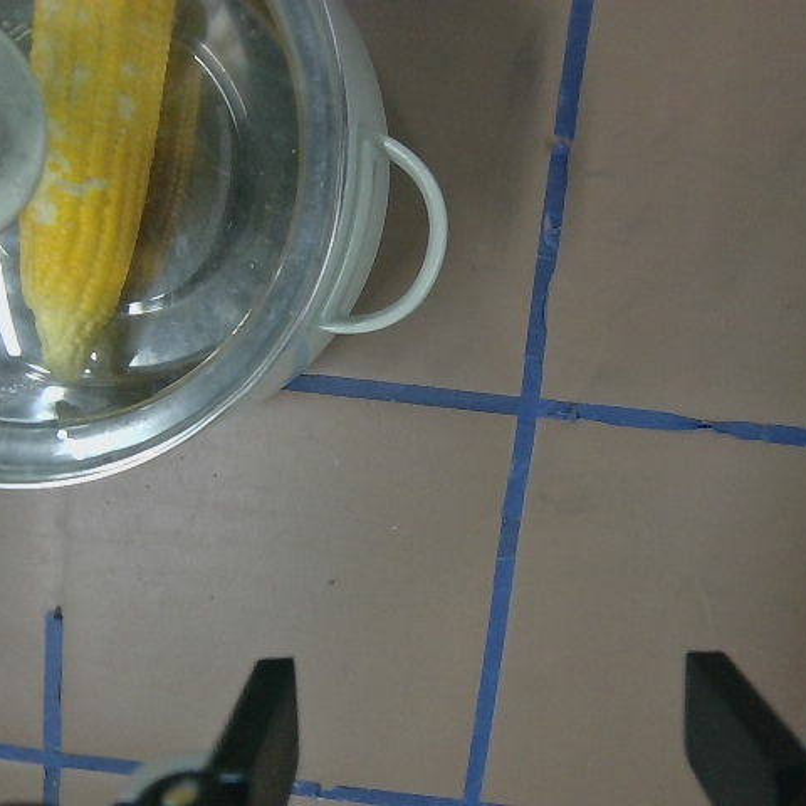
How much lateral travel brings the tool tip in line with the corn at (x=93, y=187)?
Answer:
Left by 14.2 centimetres
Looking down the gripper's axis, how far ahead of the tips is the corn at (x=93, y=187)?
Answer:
15.5 centimetres
